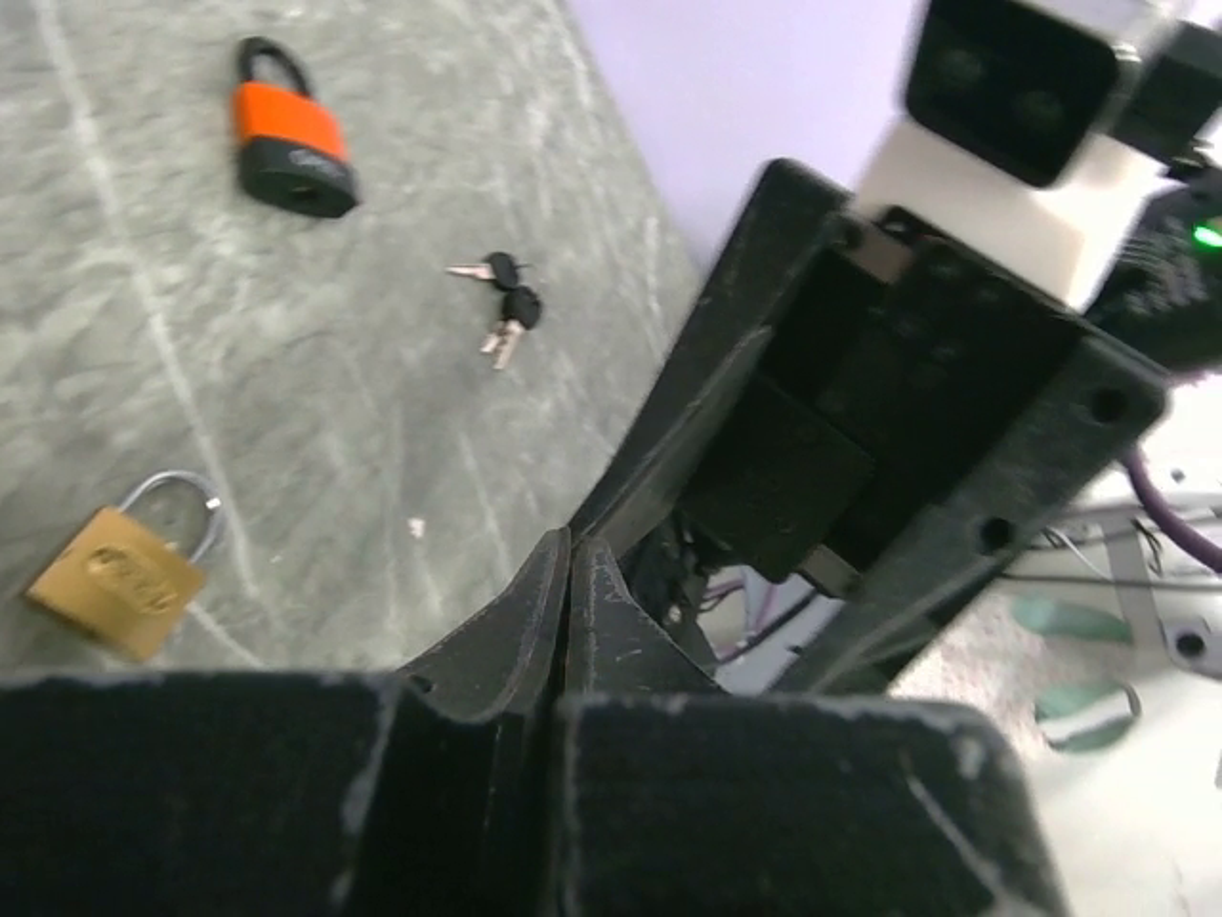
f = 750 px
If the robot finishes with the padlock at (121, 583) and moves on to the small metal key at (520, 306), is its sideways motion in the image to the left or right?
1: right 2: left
1: right

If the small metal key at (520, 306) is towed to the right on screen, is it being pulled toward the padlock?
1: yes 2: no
2: no

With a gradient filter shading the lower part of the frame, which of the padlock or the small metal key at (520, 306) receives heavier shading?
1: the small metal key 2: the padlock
2: the padlock

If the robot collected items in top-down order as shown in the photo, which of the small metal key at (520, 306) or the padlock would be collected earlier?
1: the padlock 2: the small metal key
2: the small metal key

